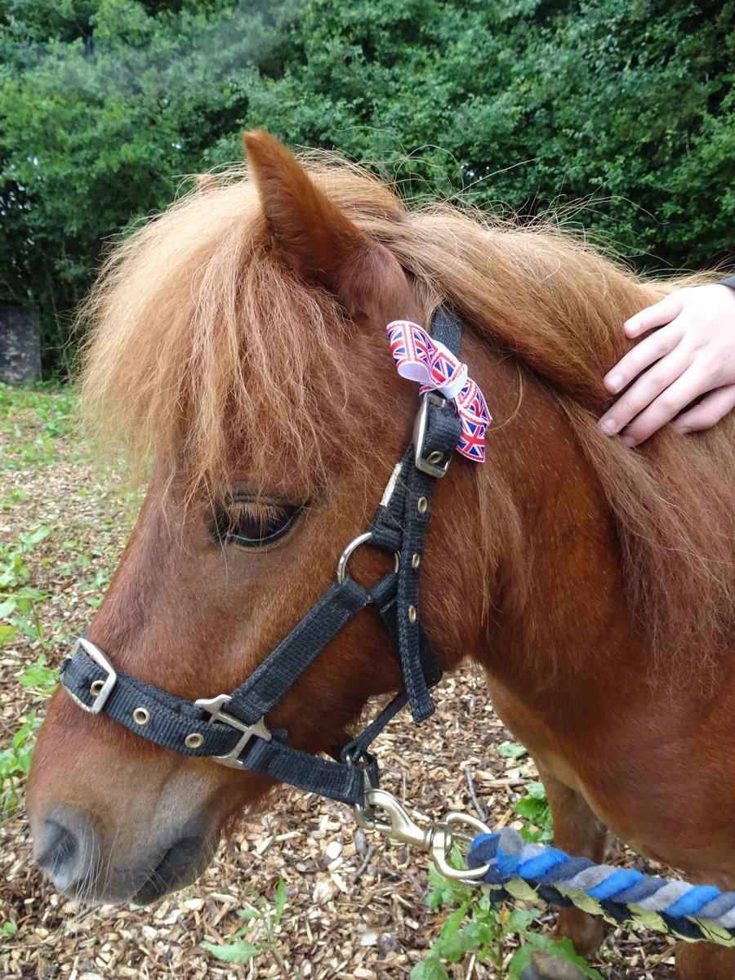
Operator: In the actual world, the union jack ribbon bow seen at (442,380) is how far from the halter hardware ring seen at (232,723) (mm)? Reply in plain English.
Robot: 220 mm
Operator: What's the distance from my viewpoint to the union jack ribbon bow (mm)? Reply in plain English.
Robot: The union jack ribbon bow sits about 402 mm away.
Operator: Give the depth of the halter hardware ring seen at (232,723) relative to the camera. (in mm) Reply in plain English.
Robot: The halter hardware ring seen at (232,723) sits about 399 mm away.
Operator: Which is nearer to the camera, would you say: pixel (433,632) or pixel (619,772)? Reply in plain English.
Robot: Pixel (433,632).
Operator: Are the camera and pixel (328,257) separated by more than 200 mm? True or false?
Robot: True
Operator: Need depth of pixel (419,428) from the camera. (in mm) Reply in plain English.
Robot: Its depth is about 397 mm.
